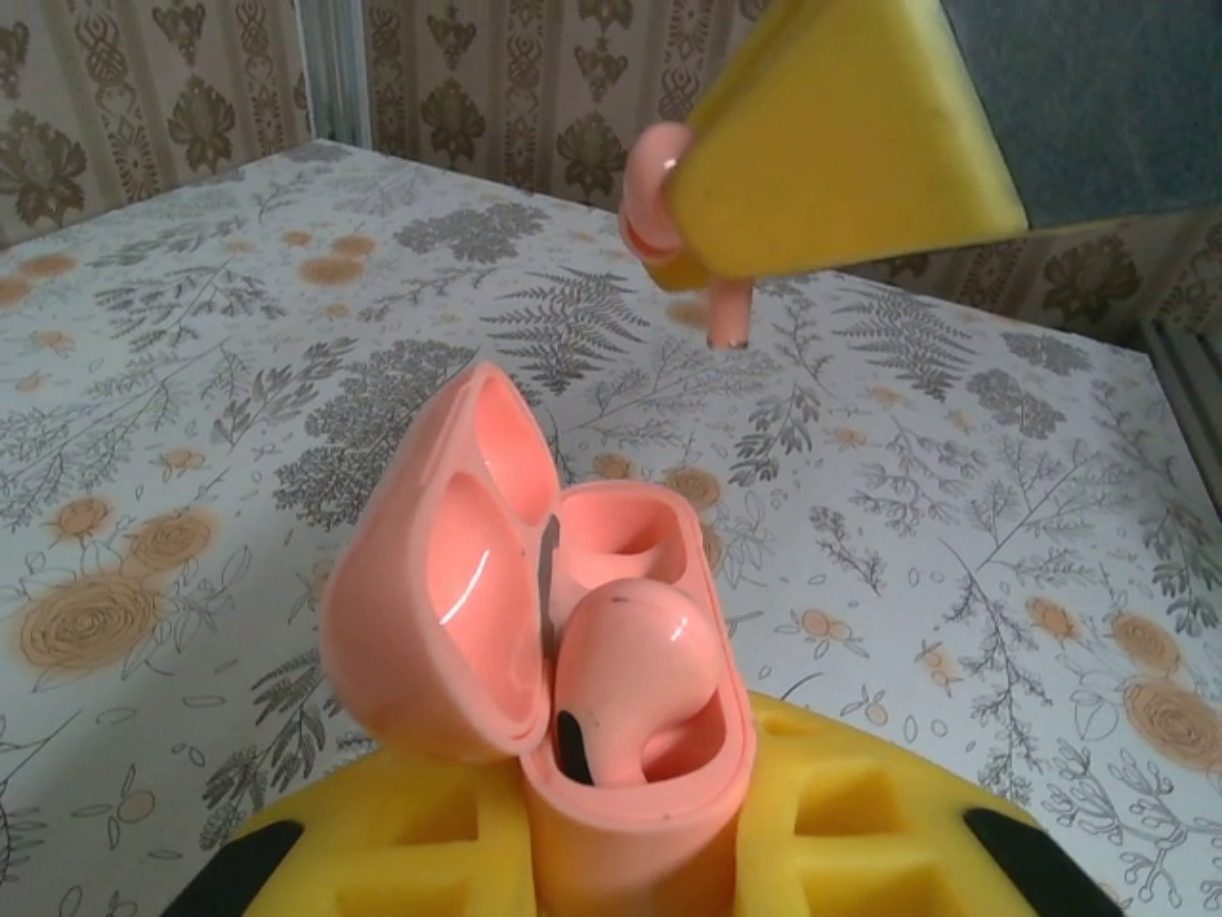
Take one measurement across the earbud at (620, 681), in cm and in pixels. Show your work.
Actual size ≈ 1.4 cm
Endpoints: (557, 666), (705, 703)
Apparent size = √((705 - 557)² + (703 - 666)²) = 153 px
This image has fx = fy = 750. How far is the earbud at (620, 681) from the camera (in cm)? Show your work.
Distance = focal length · actual size / apparent size = 750 · 1.4 / 153 = 6.9 cm
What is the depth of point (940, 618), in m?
0.308
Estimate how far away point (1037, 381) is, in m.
0.479
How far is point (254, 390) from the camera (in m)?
0.371
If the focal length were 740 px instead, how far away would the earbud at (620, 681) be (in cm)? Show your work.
Distance = focal length · actual size / apparent size = 740 · 1.4 / 153 = 6.8 cm
